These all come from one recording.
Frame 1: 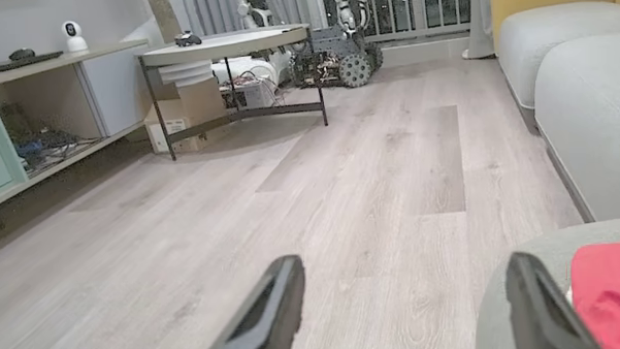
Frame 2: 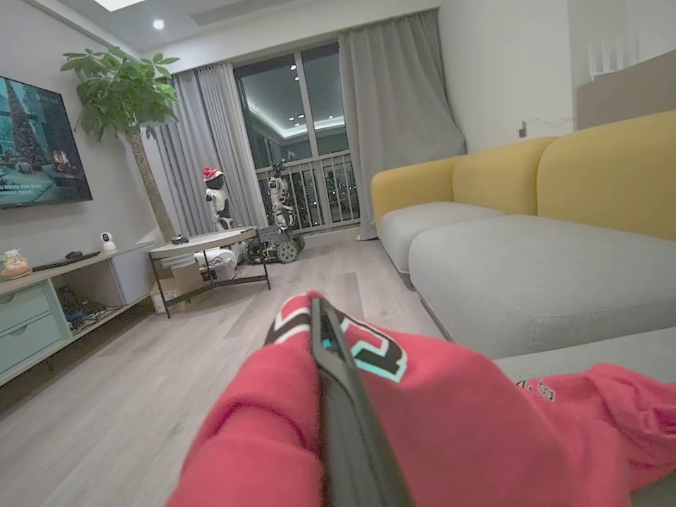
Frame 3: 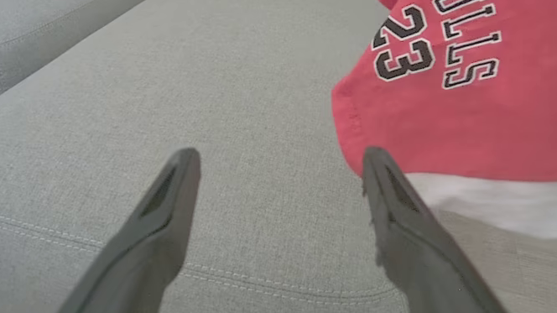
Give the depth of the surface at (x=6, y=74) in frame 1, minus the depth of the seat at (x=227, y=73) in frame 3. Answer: 1.43 m.
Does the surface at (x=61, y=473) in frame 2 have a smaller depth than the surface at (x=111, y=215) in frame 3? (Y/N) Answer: N.
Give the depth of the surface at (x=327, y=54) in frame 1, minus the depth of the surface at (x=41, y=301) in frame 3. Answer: 3.06 m.
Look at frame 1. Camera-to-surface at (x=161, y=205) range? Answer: About 1.93 m.
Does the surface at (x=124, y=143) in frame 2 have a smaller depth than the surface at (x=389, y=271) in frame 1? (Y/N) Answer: N.
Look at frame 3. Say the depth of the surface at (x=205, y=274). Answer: About 0.35 m.
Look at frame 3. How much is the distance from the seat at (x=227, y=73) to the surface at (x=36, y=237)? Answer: About 0.27 m.
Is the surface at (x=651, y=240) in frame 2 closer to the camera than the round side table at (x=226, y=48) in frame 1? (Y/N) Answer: Y.
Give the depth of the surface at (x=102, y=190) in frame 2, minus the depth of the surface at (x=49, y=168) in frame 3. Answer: 2.14 m.
